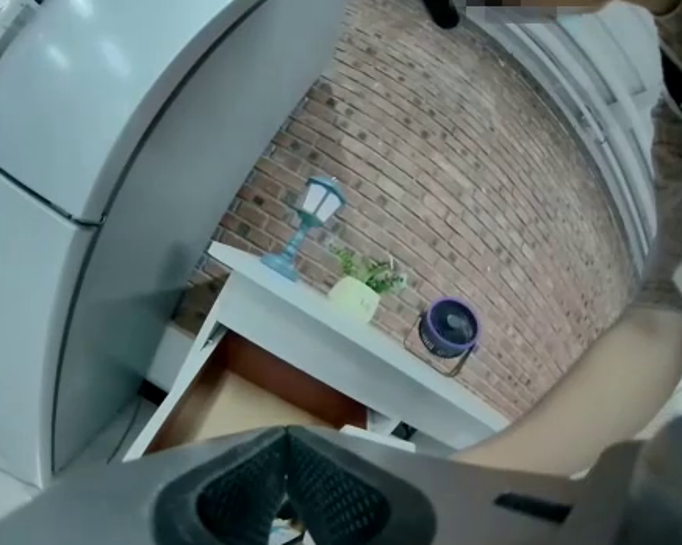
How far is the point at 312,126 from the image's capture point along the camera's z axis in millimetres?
821

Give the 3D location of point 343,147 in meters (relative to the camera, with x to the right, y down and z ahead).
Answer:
(0.022, -0.453, 0.849)

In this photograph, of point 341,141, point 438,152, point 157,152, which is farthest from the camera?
point 438,152

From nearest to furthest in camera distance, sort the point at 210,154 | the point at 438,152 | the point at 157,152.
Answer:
1. the point at 157,152
2. the point at 210,154
3. the point at 438,152

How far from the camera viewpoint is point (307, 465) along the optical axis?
0.07 meters

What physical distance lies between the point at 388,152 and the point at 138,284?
91.4 cm

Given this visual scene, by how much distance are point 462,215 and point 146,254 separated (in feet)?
3.52

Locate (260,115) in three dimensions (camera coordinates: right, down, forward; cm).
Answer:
(-18.1, -40.5, 53.5)

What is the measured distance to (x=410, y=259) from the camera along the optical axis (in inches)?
36.28

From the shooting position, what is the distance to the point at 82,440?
27.9 cm

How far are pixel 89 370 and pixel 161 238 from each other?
12.65 inches

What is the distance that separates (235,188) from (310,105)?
0.45 metres

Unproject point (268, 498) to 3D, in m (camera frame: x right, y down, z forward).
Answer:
(-0.024, 0.090, 0.066)

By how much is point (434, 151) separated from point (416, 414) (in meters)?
0.96

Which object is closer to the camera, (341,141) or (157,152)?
(157,152)

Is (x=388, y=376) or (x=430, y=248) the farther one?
(x=430, y=248)

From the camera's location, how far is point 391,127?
890 mm

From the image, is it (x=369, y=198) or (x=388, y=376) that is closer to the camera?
(x=388, y=376)

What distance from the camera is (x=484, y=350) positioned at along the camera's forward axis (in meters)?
1.03

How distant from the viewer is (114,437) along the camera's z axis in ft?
1.33

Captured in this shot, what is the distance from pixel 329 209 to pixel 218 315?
24.2cm

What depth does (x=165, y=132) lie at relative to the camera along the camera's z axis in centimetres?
26.0

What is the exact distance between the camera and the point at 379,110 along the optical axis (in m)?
0.88
